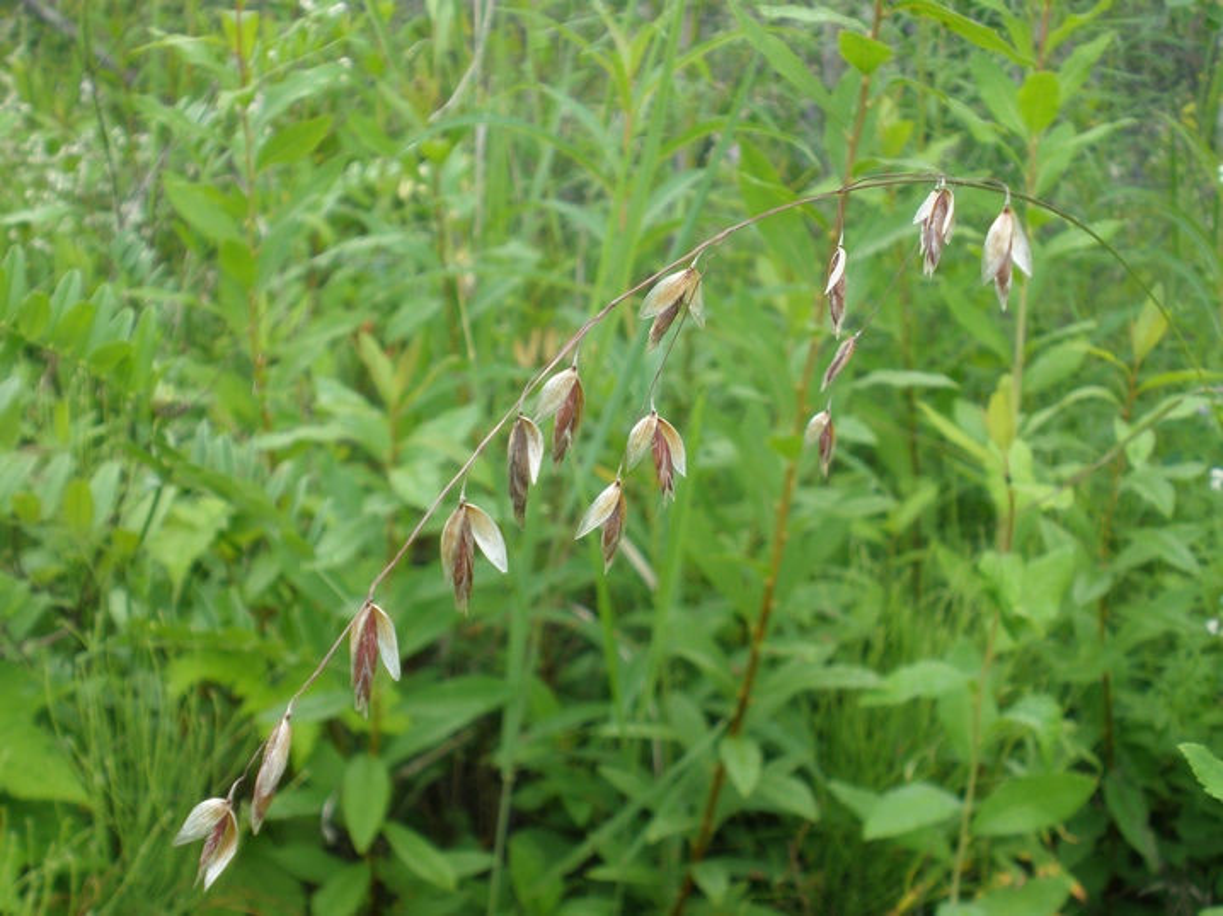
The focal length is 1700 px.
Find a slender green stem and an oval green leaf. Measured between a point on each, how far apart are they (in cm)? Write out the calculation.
Slender green stem: pixel (971, 761), depth ≈ 42.8 cm
Oval green leaf: pixel (1033, 804), depth ≈ 42.3 cm
Offset in the image plane ≈ 1.7 cm
Depth offset = 42.8 - 42.3 = 0.5 cm
Distance = sqrt(offset in the image plane^2 + depth offset^2) = sqrt(1.7^2 + 0.5^2) = 1.8 cm
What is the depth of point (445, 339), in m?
0.565
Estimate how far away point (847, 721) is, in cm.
49.1
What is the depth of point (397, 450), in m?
0.480
